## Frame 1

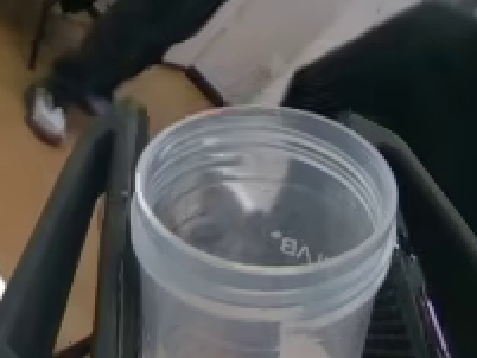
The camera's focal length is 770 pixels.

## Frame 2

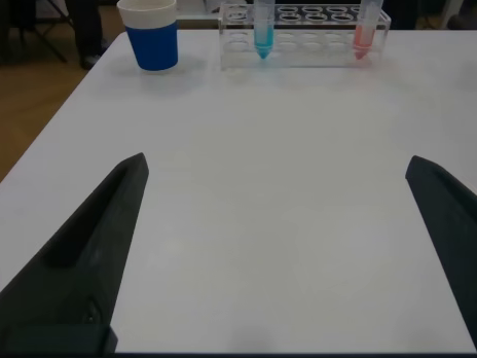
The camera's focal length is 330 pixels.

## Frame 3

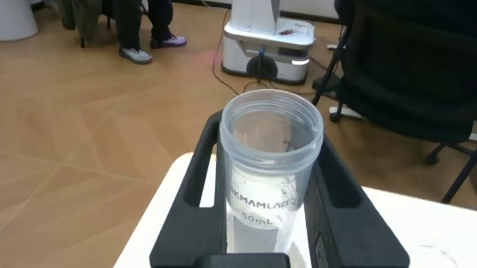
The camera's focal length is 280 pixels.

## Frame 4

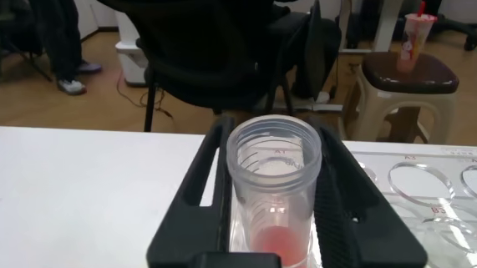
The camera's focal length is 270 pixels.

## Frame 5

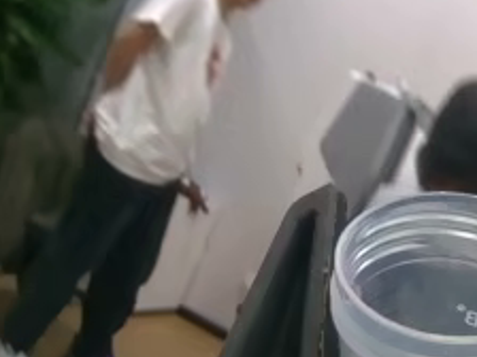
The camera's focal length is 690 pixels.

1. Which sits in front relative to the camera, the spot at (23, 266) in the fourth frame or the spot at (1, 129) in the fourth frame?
The spot at (23, 266) in the fourth frame.
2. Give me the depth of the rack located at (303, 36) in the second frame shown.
About 0.483m.
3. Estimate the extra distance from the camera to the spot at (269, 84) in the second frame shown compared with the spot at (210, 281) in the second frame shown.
About 0.217m.
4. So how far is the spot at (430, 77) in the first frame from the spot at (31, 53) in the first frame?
About 1.983m.
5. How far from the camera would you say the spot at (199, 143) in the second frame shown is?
About 0.363m.
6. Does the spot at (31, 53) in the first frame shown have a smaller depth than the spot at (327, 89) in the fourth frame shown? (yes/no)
No.
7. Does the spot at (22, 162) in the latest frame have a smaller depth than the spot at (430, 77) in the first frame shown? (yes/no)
No.
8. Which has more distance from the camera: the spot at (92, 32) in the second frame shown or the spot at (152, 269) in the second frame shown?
The spot at (92, 32) in the second frame shown.
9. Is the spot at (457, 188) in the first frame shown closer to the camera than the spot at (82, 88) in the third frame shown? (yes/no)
Yes.
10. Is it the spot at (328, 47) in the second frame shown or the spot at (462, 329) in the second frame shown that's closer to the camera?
The spot at (462, 329) in the second frame shown.
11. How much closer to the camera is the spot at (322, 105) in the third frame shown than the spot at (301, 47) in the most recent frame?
1.816m.
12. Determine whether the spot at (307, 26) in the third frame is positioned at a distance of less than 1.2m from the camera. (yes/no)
No.
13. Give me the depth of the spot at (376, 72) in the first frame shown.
About 0.853m.
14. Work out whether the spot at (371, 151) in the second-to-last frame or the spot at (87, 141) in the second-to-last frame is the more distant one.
The spot at (87, 141) in the second-to-last frame.
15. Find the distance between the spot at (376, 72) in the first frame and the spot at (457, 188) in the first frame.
About 0.173m.
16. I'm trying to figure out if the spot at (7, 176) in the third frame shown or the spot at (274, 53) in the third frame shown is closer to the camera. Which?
The spot at (7, 176) in the third frame shown.
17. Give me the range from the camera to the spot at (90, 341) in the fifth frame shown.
About 2.501m.
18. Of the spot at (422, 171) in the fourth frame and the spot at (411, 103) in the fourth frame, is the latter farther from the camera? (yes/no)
Yes.
